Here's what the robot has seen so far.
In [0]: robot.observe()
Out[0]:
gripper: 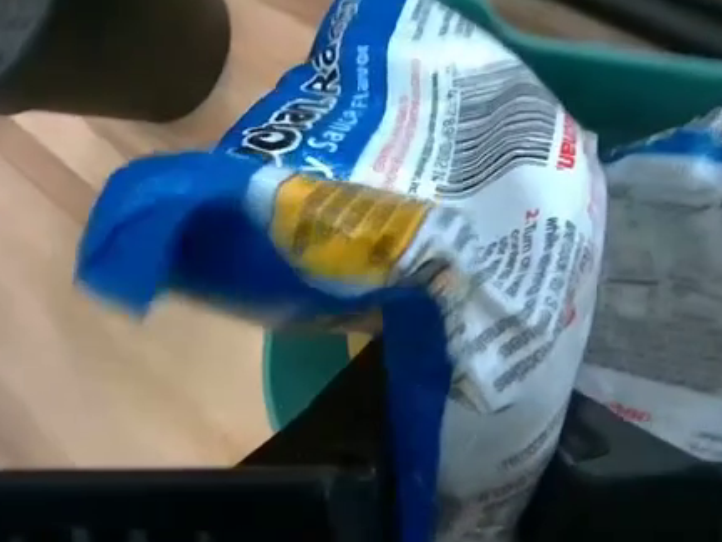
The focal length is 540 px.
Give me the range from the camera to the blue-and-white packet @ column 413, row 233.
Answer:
0.058 m
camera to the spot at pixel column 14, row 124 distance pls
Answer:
0.320 m
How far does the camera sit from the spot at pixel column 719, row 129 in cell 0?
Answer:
0.094 m
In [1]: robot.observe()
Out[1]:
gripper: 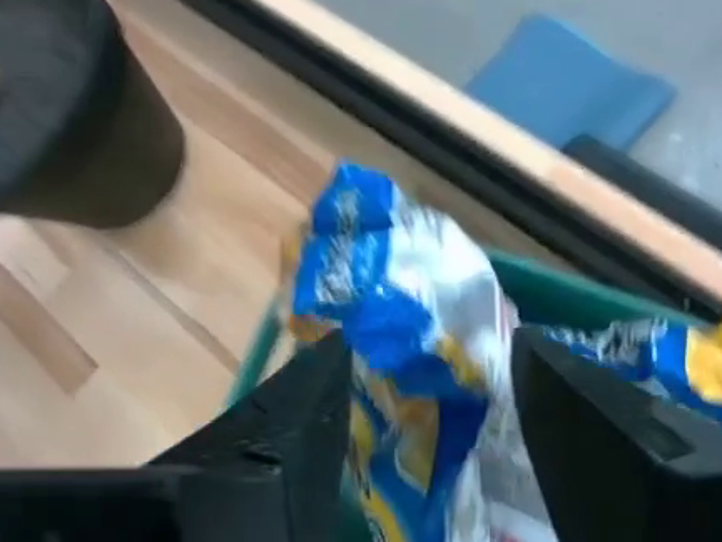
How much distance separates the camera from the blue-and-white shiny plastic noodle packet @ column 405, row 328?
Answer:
0.130 m
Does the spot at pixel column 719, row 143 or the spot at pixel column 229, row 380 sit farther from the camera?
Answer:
the spot at pixel column 719, row 143
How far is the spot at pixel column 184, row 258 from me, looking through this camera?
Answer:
0.276 m
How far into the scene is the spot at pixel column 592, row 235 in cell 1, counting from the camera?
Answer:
0.234 m
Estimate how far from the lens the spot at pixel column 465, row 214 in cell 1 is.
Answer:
0.251 m
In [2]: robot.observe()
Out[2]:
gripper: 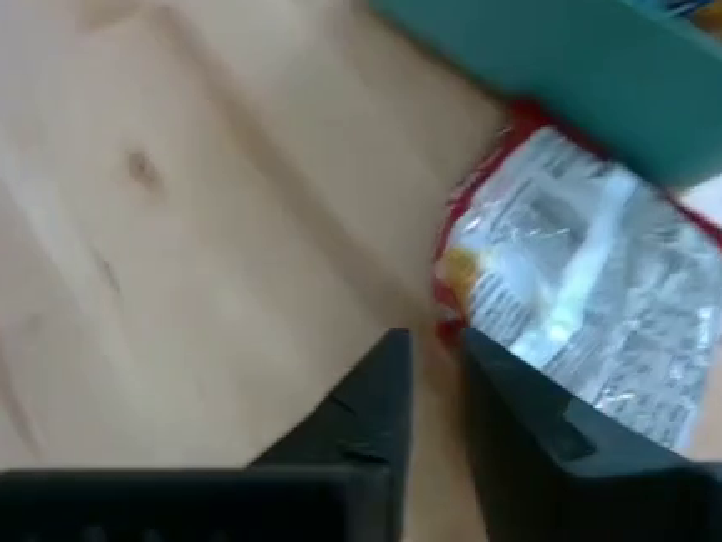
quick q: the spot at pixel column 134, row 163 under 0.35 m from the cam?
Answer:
yes
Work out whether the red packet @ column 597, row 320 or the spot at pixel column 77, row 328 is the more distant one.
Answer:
the spot at pixel column 77, row 328
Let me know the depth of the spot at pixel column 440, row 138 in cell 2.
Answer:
0.216 m
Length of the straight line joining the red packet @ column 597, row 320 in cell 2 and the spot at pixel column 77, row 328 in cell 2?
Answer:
0.155 m
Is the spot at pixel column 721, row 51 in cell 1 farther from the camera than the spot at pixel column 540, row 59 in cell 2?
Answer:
yes
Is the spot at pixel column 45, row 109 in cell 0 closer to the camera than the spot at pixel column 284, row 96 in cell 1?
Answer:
yes
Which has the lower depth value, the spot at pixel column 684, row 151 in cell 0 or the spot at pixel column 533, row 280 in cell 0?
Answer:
the spot at pixel column 533, row 280 in cell 0
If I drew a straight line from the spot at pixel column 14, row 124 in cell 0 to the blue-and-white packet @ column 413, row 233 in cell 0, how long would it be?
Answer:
0.341 m
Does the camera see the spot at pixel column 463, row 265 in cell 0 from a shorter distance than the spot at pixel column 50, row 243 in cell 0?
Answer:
yes
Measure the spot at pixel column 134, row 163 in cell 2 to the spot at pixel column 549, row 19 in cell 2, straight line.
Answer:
0.149 m
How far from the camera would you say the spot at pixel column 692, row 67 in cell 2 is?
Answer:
0.151 m
